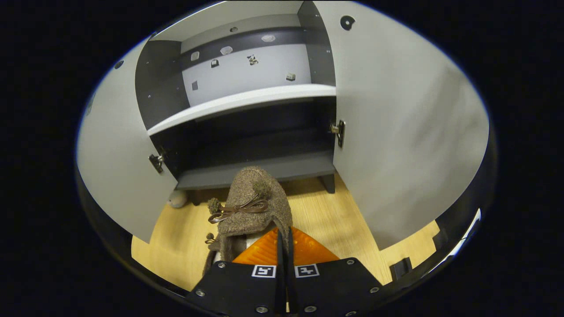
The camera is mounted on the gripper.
Query: From where the camera is, is the point at <275, 144> the more distant one compared to the point at <233, 134>? Reply YES or NO.
Result: NO.
Query: how far away is the point at <290, 226> from the point at <187, 205>
Reply in plain English.
Result: The 3D distance between the point at <187, 205> and the point at <290, 226> comes to 49.1 cm.
Query: The point at <290, 226> or the point at <224, 105>: which one is farther away from the camera? Reply in plain English.
Result: Seen from the camera, of the point at <290, 226> and the point at <224, 105> the further one is the point at <224, 105>.
Query: Looking at this photo, what's the depth of the point at <197, 244>? Reply in plain English.
Result: In camera coordinates, the point at <197, 244> has a depth of 29.8 cm.
